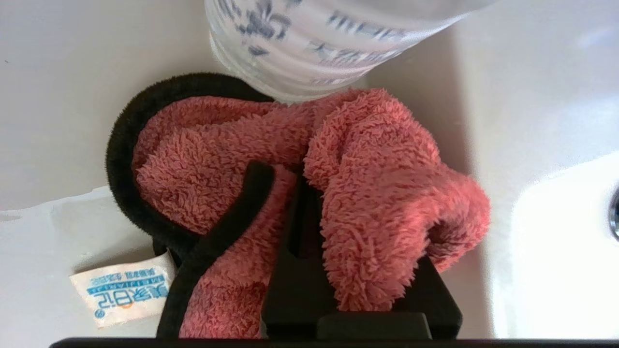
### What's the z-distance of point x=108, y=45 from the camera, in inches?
5.2 in

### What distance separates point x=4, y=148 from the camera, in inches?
5.0 in

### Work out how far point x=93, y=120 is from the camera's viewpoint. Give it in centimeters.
13.5 cm

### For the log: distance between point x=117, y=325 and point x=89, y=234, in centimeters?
4.5 cm

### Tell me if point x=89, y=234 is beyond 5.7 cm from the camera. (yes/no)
Yes

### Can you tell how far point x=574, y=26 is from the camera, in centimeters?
14.7 cm

